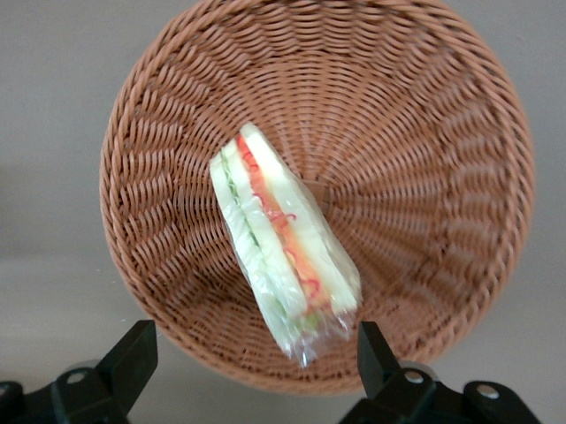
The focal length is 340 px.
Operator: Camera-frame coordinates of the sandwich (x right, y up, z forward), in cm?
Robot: (-0.1, -1.8, 19.9)
